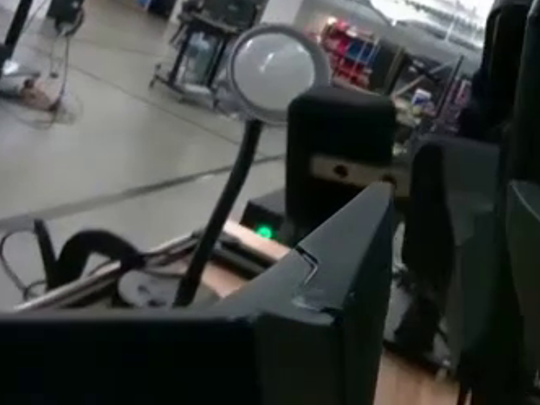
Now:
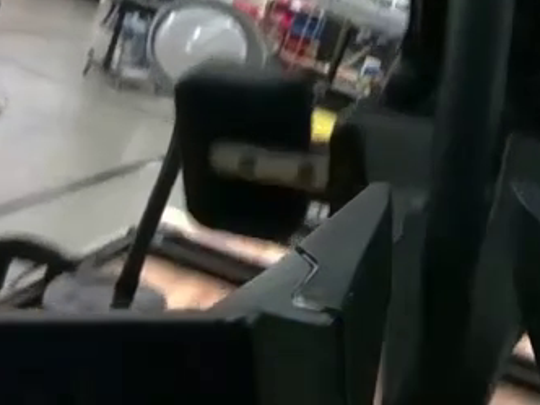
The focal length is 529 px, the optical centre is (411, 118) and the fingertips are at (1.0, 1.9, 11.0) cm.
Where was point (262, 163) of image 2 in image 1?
[352, 174]
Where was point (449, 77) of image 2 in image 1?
[517, 112]
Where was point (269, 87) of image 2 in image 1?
[361, 109]
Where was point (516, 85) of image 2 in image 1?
out of view
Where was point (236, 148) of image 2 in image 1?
[331, 160]
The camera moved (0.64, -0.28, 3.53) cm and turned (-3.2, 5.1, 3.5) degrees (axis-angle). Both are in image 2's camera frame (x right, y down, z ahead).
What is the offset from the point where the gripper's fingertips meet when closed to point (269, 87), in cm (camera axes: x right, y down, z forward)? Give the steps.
Match in image 1: (361, 109)
Lens distortion: small
Without the rotation = (361, 109) rotated by (3.2, -5.1, -3.5) degrees = (311, 84)
Shift in x = 311 - 269 = 42 px
Pixels from centre = 311 - 411 = -100 px
Depth = (focal length * move right - pixels from centre * move ahead) / shift = (529 * 0.64 - (-100) * 3.53) / 42 = (338.56 - (-353)) / 42 = 691.56 / 42 = 16.5 cm
Right of the camera = (x - centre x) * depth / focal length = (269 - 411) * 16.5 / 529 = -4.4 cm
Down from the camera = (y - centre y) * depth / focal length = (87 - 118) * 16.5 / 529 = -1.0 cm
Offset = (right, down, depth) - fingertips = (-4.4, -1.0, 16.5) - (1.0, 1.9, 11.0) = (-5.4, -2.9, 5.5) cm
Between the fingers? no
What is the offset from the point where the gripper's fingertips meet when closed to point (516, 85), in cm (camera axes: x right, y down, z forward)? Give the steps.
Match in image 1: out of view, so can't triangulate
Depth by eye ~ 17.0 cm
Right of the camera = (x - centre x) * depth / focal length = (516 - 411) * 17.0 / 529 = 3.4 cm
Down from the camera = (y - centre y) * depth / focal length = (85 - 118) * 17.0 / 529 = -1.1 cm
Offset = (right, down, depth) - fingertips = (3.4, -1.1, 17.0) - (1.0, 1.9, 11.0) = (2.4, -3.0, 6.0) cm
Between the fingers? no
